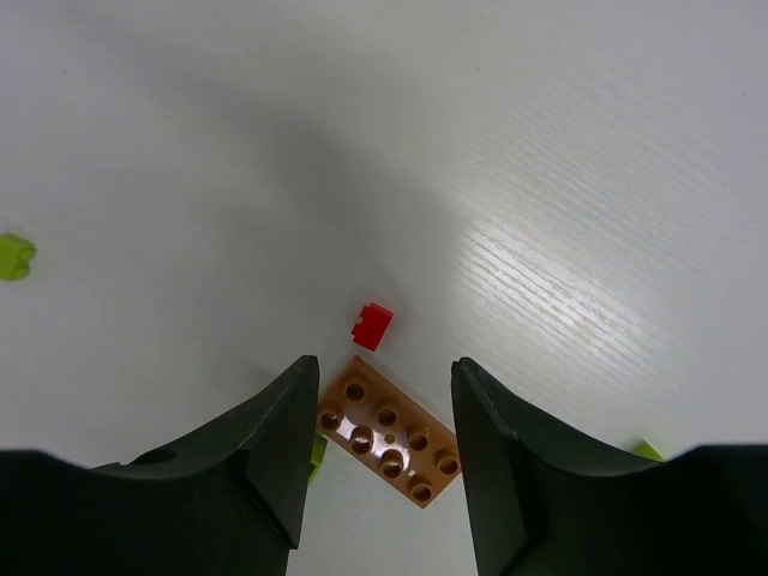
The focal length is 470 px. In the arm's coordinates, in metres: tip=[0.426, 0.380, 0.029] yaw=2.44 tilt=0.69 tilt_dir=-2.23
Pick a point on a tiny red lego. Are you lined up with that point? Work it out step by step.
Tiny red lego: at (372, 325)
Where the gripper would land if lowered straight down: (387, 334)
Offset right in the picture ≈ -0.005 m
Offset up in the picture ≈ 0.003 m
Picture right, in the arm's axes = (cos(yaw), sin(yaw)) = (cos(2.44), sin(2.44)) = (-0.764, 0.645)
Picture up, in the arm's axes = (-sin(yaw), cos(yaw)) = (-0.645, -0.764)
Move = offset right × picture right + offset up × picture up = -0.005 × (-0.764, 0.645) + 0.003 × (-0.645, -0.764) = (0.002, -0.006) m
Goal = tip + move = (0.426, 0.380) + (0.002, -0.006) = (0.428, 0.374) m
Length of the move = √(0.002² + (-0.006)²) = 0.006 m
Lined up (within 0.02 m)? 0.006 < 0.02, so yes
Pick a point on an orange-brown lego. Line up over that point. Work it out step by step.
Orange-brown lego: at (390, 432)
Where the gripper would land if lowered straight down: (387, 334)
Offset right in the picture ≈ 0.001 m
Offset up in the picture ≈ -0.040 m
Picture right, in the arm's axes = (cos(yaw), sin(yaw)) = (cos(2.44), sin(2.44)) = (-0.764, 0.645)
Picture up, in the arm's axes = (-sin(yaw), cos(yaw)) = (-0.645, -0.764)
Move = offset right × picture right + offset up × picture up = 0.001 × (-0.764, 0.645) + (-0.040) × (-0.645, -0.764) = (0.025, 0.031) m
Goal = tip + move = (0.426, 0.380) + (0.025, 0.031) = (0.451, 0.411) m
Length of the move = √(0.025² + 0.031²) = 0.040 m
Lined up before the move (within 0.02 m)? 0.040 ≥ 0.02, so no
